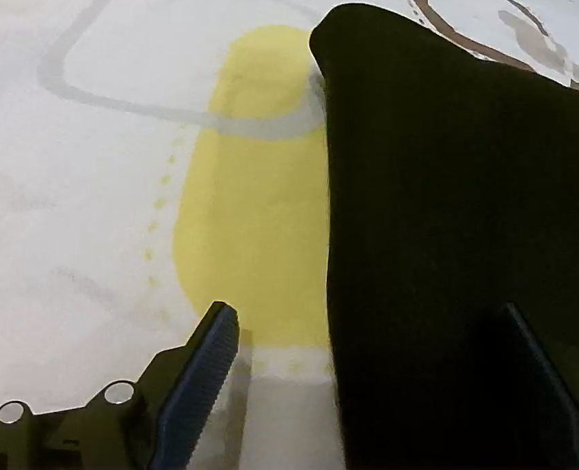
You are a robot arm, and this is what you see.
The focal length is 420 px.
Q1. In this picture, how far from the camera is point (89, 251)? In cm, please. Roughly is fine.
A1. 15 centimeters

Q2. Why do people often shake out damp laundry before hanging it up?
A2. Shaking it out helps remove wrinkles and lets it dry more evenly.

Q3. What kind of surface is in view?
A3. A pale patterned cloth, like a bedsheet

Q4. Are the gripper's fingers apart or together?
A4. The gripper is open, with its two fingers apart.

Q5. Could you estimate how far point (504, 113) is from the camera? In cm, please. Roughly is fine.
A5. 16 centimeters

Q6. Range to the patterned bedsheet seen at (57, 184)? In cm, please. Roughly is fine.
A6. 16 centimeters

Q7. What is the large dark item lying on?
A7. The large dark item is lying on a white cloth with a yellow and grey pattern.

